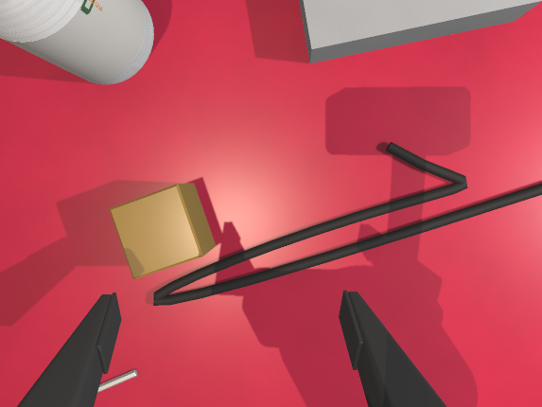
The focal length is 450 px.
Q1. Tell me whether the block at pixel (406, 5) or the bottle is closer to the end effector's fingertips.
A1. The bottle is nearest.

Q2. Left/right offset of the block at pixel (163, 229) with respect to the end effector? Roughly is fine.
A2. Something like 33 mm to the left.

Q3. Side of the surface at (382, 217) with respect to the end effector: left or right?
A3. Right, judging by the image.

